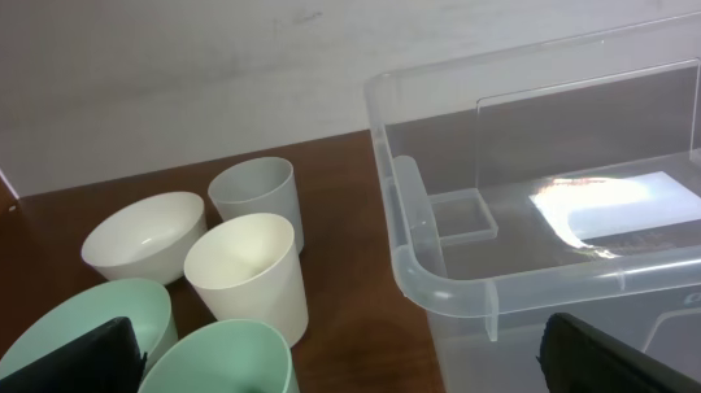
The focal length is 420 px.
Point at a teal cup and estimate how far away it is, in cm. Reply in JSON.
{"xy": [221, 380], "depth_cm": 23.7}
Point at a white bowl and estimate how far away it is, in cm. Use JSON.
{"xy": [138, 245], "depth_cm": 45.0}
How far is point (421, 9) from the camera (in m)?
0.56
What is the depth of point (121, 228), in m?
0.44
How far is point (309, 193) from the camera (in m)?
0.51
